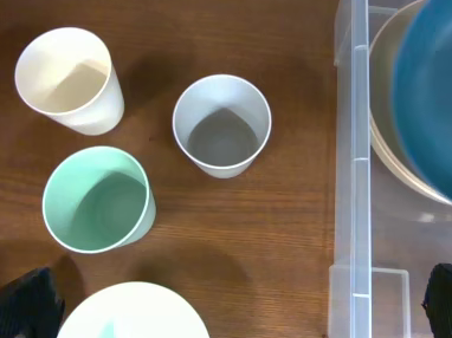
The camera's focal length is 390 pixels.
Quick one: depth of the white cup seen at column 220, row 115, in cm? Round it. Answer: 37 centimeters
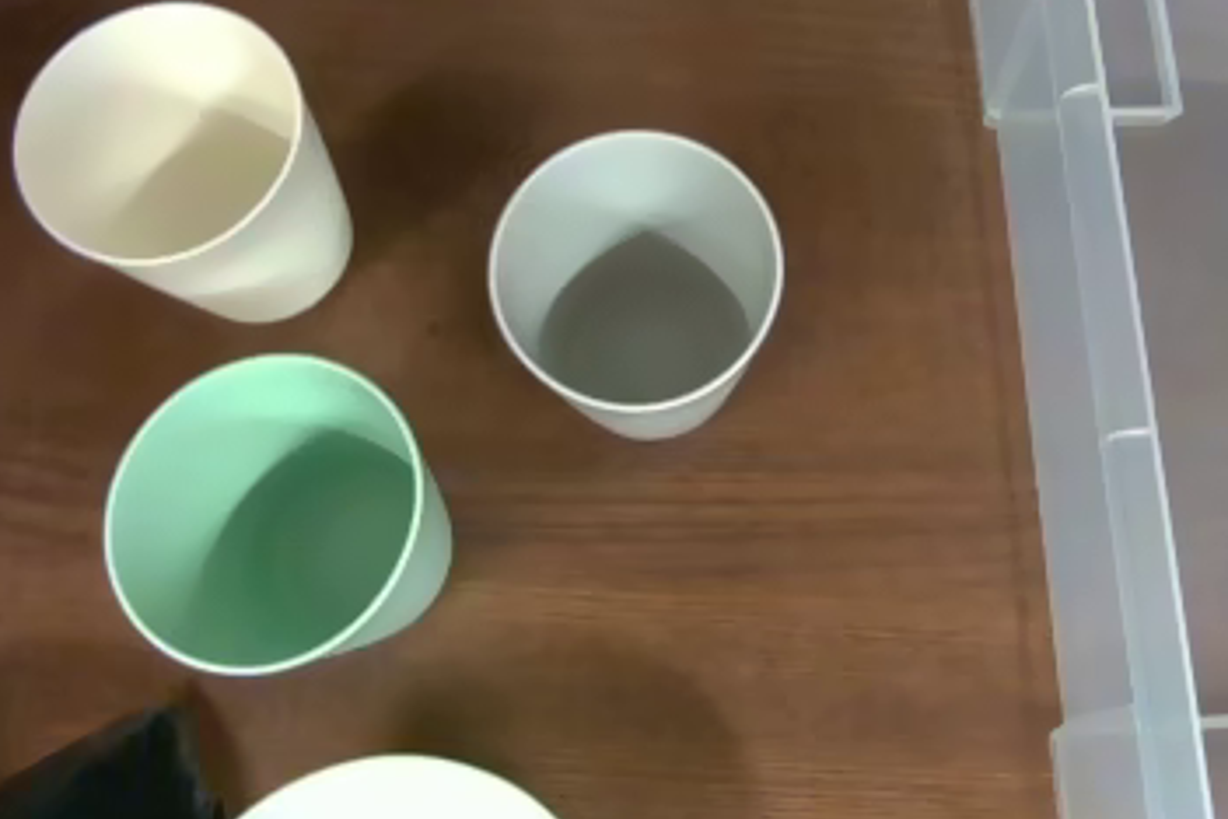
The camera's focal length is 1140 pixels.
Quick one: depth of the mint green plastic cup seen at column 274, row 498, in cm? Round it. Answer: 34 centimeters
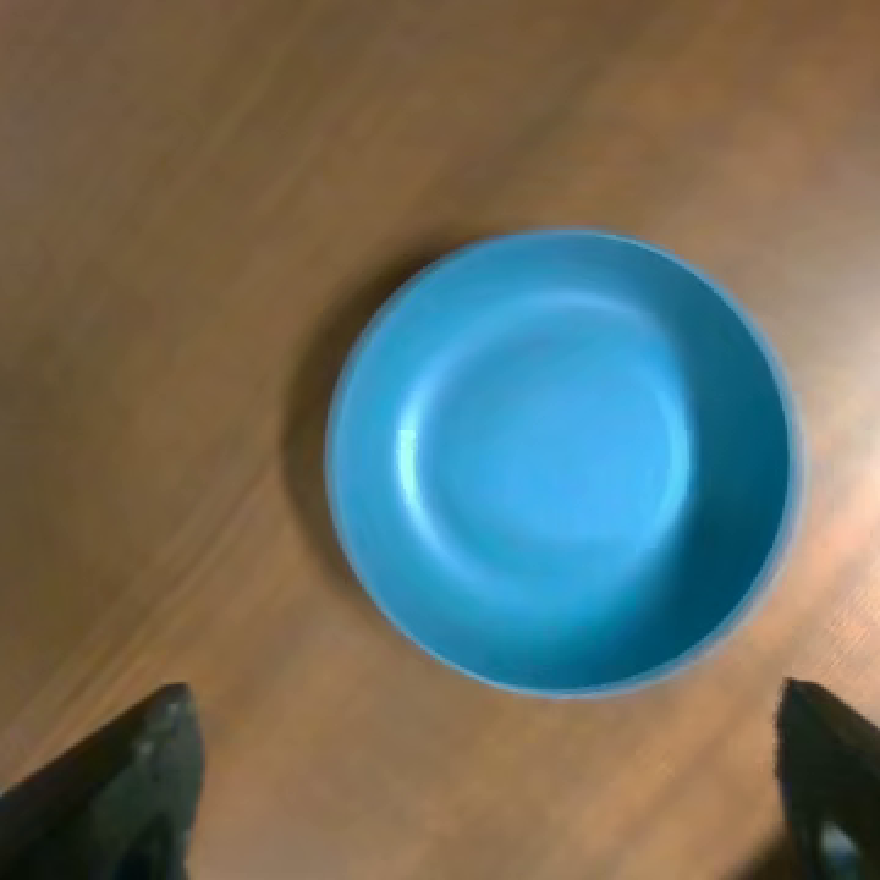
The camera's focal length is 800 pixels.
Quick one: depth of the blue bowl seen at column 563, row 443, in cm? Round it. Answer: 39 centimeters
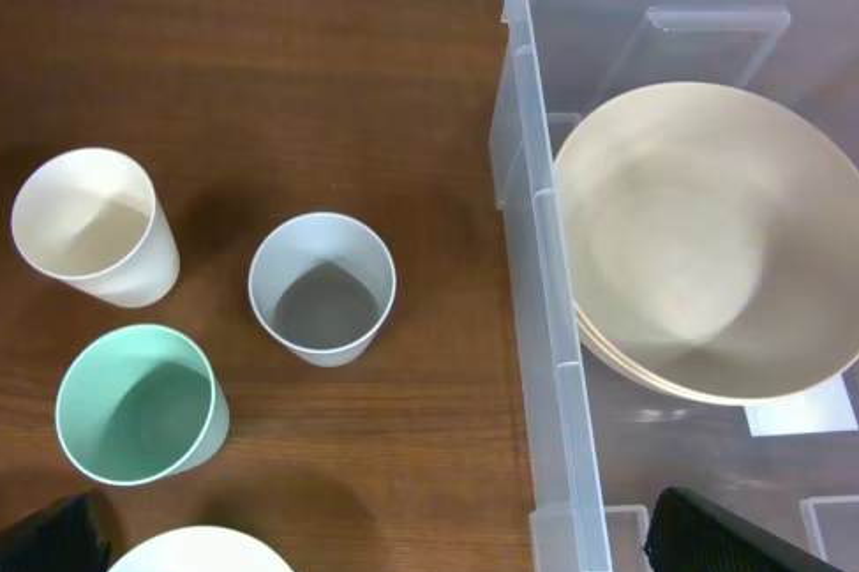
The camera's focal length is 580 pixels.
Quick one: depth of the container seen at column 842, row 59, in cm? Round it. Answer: 37 centimeters
